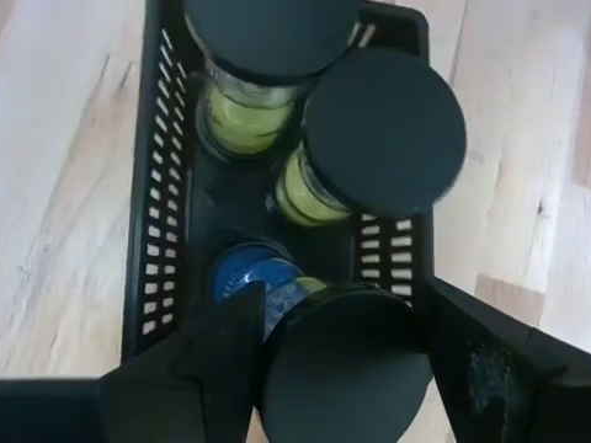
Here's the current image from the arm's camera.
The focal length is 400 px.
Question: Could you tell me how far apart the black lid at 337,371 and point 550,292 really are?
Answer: 0.196 m.

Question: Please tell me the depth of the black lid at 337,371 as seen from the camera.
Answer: 0.091 m.

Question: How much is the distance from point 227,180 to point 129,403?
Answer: 0.156 m.

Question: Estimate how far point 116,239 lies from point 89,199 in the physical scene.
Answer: 0.021 m.

